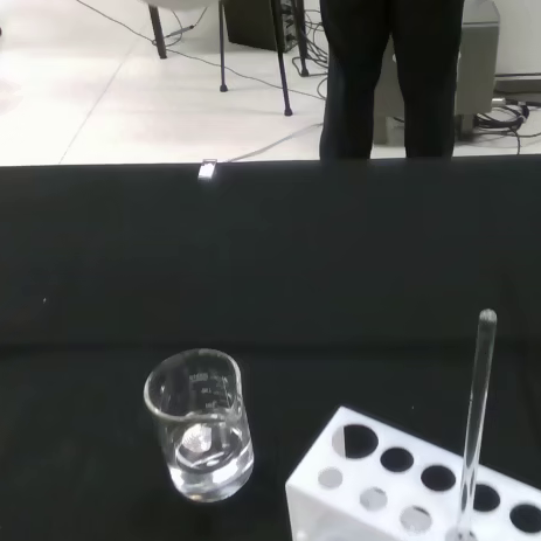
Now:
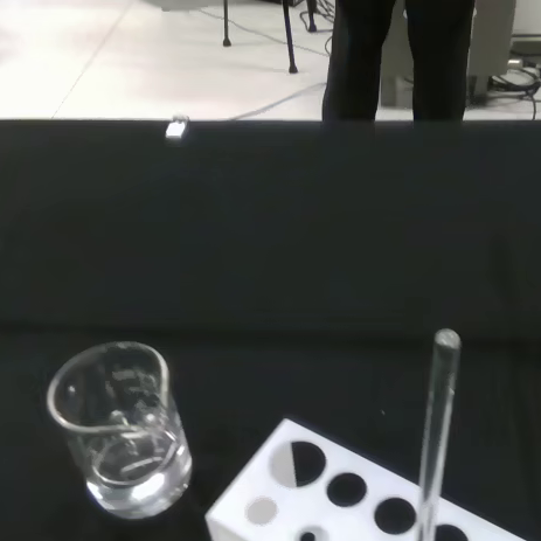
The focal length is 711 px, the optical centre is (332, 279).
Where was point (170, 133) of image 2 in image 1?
[201, 175]
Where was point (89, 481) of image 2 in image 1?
[172, 468]
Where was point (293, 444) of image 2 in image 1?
[346, 428]
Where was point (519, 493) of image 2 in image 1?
[534, 470]
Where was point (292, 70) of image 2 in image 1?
[288, 113]
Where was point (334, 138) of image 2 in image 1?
[349, 175]
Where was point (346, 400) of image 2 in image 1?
[380, 399]
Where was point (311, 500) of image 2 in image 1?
[369, 469]
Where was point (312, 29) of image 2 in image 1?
[304, 74]
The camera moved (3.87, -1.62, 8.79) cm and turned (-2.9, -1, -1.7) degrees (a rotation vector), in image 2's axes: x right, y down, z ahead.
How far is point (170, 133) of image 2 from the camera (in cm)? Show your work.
Same point in image 1: (201, 175)
Lens distortion: small
With the camera's turn undone = (201, 175) rotated by (2.9, 1, 1.7) degrees = (216, 135)
Parallax in x = 216 − 170 = 46 px
Pixels from centre = 216 − 332 = -116 px
Depth = (focal length × move right − pixels from centre × move ahead) / parallax = (711 × 3.87 − (-116) × 8.79) / 46 = (2751.57 − (-1019.64)) / 46 = 3771.21 / 46 = 82.0 cm
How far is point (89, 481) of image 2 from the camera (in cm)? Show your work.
Same point in image 1: (172, 468)
Lens distortion: small
With the camera's turn undone = (172, 468) rotated by (2.9, 1, 1.7) degrees = (182, 425)
Parallax in x = 182 − 89 = 93 px
Pixels from centre = 182 − 332 = -150 px
Depth = (focal length × move right − pixels from centre × move ahead) / parallax = (711 × 3.87 − (-150) × 8.79) / 93 = (2751.57 − (-1318.5)) / 93 = 4070.07 / 93 = 43.8 cm
